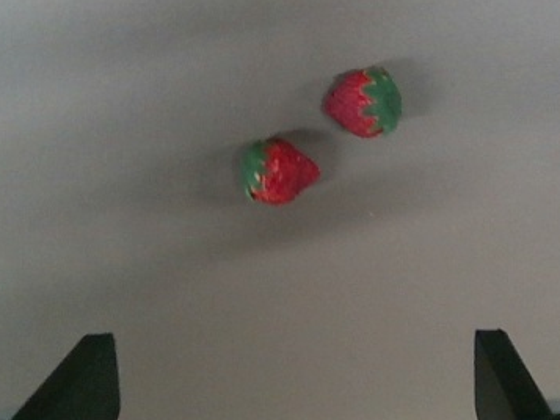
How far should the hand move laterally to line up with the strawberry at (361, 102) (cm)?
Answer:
Maybe 2.4 centimetres right.
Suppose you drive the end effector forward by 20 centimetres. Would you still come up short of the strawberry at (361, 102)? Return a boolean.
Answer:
false
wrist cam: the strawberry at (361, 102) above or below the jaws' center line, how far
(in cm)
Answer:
It's 5.5 centimetres up.
